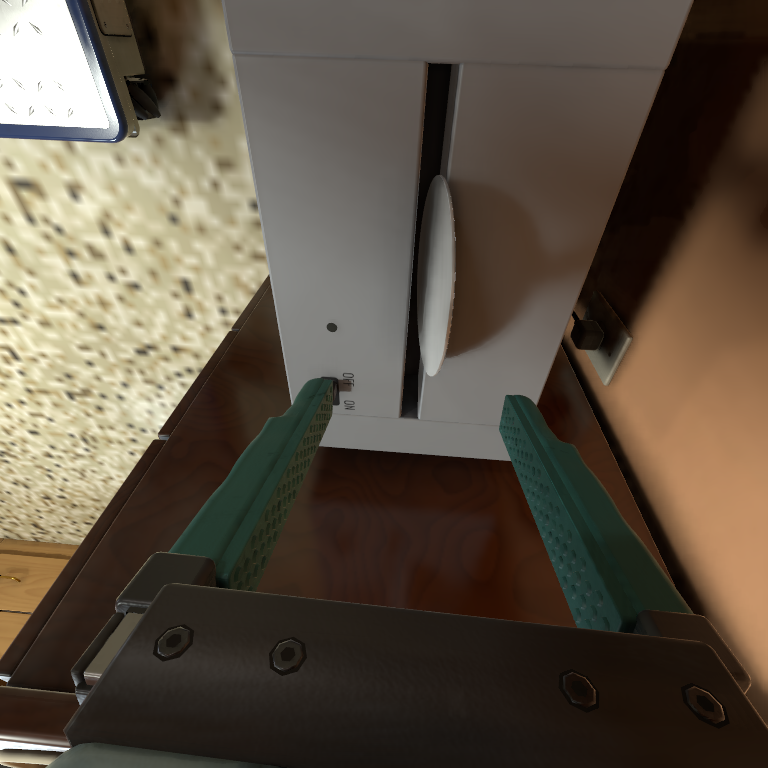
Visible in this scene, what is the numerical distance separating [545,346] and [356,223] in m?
0.151

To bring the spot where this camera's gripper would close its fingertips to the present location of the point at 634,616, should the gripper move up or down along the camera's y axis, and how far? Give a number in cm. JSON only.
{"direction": "down", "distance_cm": 3.3}

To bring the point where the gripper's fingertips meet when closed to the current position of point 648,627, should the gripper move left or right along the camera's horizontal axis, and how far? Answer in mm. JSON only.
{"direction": "right", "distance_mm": 32}

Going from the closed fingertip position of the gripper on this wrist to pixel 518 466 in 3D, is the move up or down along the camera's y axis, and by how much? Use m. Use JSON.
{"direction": "down", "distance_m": 0.020}

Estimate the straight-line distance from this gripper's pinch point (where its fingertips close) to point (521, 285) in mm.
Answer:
127

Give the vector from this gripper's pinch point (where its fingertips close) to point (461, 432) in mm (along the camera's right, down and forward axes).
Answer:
(52, 32, 166)

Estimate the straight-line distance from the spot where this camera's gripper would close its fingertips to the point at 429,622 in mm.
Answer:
114

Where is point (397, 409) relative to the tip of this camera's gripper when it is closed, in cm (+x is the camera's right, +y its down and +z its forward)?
(-0.3, 1.2, 15.5)

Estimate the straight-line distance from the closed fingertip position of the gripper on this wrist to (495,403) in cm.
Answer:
16.1

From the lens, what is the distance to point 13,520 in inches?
66.05

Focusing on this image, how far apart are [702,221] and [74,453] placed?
1.696 metres

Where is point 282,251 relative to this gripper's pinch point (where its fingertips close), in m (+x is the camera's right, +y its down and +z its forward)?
(-0.077, -0.091, 0.076)

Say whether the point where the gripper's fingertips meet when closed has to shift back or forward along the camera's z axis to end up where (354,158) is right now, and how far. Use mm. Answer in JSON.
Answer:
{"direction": "forward", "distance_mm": 40}

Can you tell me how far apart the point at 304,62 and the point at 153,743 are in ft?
0.773

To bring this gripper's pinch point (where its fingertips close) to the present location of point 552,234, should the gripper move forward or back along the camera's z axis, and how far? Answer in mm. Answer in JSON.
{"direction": "forward", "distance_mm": 57}

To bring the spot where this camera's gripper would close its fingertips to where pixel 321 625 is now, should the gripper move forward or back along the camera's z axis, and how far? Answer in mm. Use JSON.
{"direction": "back", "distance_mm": 113}

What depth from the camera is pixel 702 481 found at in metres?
0.318

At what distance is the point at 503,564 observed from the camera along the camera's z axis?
32.7 centimetres

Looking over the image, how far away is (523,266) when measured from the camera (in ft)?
0.779

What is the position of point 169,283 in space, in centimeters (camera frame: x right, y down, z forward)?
(-48.3, -22.6, 88.5)
